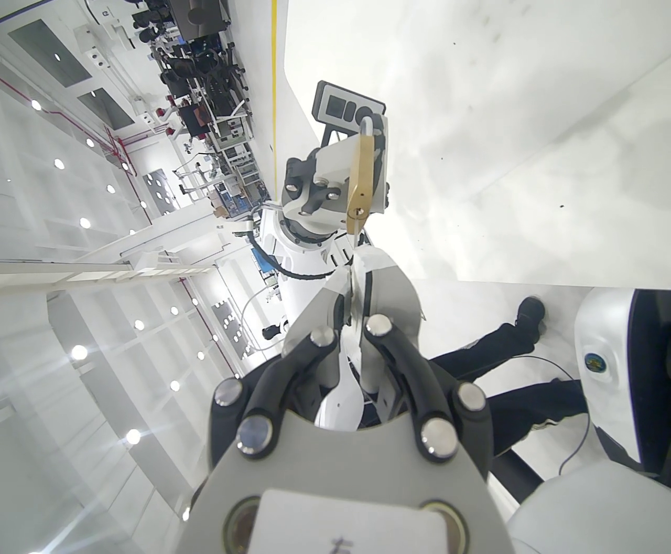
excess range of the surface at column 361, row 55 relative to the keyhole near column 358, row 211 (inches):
8.2
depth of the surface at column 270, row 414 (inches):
2.5
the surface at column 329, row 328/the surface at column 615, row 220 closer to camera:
surface at column 329, row 328
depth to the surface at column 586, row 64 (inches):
6.3
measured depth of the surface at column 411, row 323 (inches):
3.9
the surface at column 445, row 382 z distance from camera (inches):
3.0
